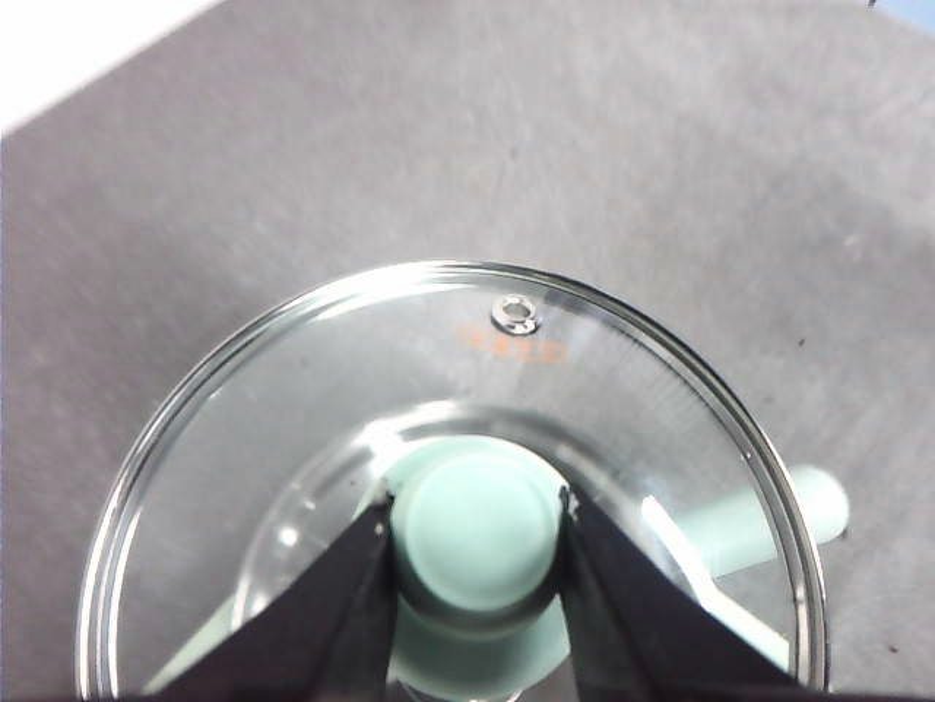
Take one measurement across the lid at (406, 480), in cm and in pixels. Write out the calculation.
True size ≈ 15.4 cm
Endpoints: (119, 477), (789, 484)
Size in the image = √((789 - 119)² + (484 - 477)²) = 670 px
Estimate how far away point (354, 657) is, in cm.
9.1
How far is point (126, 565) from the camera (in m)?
0.144
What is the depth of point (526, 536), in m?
0.103
